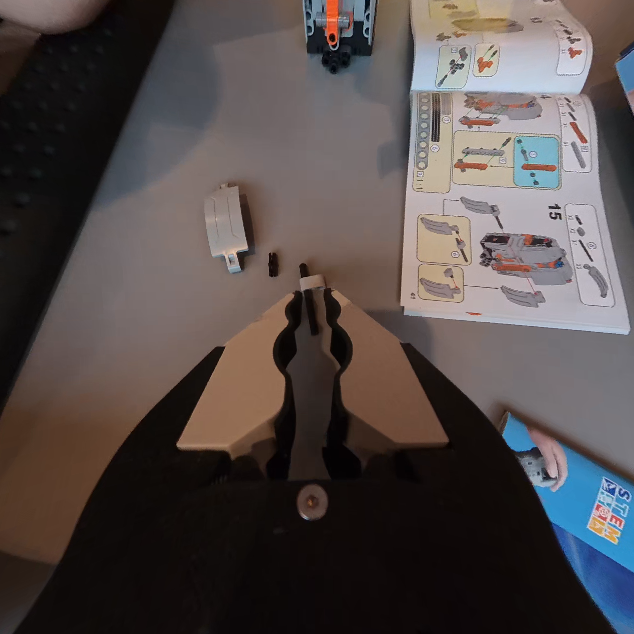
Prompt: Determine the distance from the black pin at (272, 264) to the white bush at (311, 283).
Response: approx 2.9 centimetres

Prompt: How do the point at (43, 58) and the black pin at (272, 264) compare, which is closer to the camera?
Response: It's the black pin at (272, 264).

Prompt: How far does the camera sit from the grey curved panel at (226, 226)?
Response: The camera is 17.2 centimetres from the grey curved panel at (226, 226).

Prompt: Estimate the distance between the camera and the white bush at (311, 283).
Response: Roughly 16.7 centimetres from the viewpoint.

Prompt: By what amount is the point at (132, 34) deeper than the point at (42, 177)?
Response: Depth difference is 4.7 centimetres.

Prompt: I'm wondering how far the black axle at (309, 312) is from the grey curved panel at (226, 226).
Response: Around 7.8 centimetres.

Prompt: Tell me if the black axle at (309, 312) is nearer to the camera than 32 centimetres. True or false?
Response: True.

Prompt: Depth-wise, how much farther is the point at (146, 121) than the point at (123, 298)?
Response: By about 4.6 centimetres.

